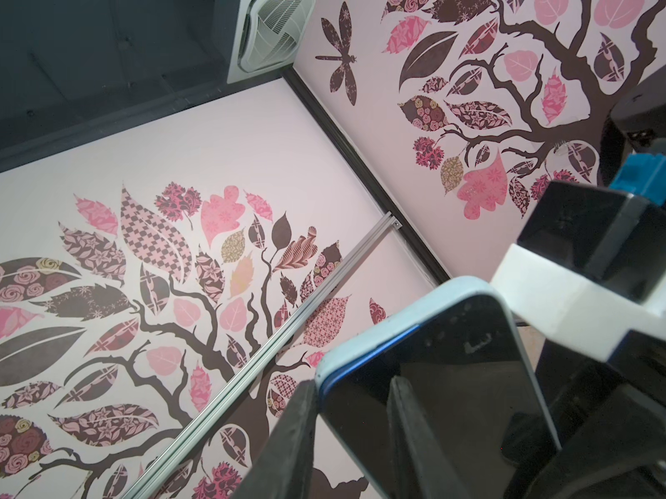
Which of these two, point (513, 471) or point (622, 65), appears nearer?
point (513, 471)

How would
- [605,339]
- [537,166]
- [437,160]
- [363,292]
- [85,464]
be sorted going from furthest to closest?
[363,292] → [437,160] → [537,166] → [85,464] → [605,339]

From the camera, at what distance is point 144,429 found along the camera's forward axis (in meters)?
0.512

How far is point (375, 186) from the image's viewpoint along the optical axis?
0.865 metres

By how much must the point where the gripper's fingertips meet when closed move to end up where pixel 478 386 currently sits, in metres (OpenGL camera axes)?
(0.047, 0.001, -0.003)

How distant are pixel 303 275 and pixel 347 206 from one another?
0.817 feet

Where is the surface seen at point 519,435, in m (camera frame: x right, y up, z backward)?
(0.077, -0.071, -0.112)

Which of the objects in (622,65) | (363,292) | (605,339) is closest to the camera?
(605,339)

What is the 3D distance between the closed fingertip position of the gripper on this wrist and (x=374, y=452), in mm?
21

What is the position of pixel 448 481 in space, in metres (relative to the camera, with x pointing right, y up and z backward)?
(0.025, -0.047, -0.061)

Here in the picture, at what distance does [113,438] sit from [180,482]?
0.436 ft

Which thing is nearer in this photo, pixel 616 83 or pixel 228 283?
pixel 616 83

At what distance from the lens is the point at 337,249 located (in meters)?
0.782

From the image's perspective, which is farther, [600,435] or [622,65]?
[622,65]

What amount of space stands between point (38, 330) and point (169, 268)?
19.4cm

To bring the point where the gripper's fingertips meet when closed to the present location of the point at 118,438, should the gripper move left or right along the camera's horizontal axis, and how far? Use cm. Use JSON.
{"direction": "left", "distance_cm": 35.5}

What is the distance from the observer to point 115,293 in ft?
1.763

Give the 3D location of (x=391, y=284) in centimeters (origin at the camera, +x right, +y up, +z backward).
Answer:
(18.2, -9.8, -84.4)

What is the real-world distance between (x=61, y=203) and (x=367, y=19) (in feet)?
2.339

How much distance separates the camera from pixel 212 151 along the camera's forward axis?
68.6cm

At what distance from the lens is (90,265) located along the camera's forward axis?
53.2 centimetres

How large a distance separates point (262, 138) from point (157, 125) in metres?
0.233

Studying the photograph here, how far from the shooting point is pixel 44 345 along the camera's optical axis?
1.583ft

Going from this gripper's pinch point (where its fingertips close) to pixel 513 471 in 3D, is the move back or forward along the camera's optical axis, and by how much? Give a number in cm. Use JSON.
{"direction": "forward", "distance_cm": 2.5}

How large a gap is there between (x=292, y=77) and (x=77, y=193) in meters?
0.610

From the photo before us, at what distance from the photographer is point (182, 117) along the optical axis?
67.3 centimetres

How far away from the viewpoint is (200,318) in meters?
0.589
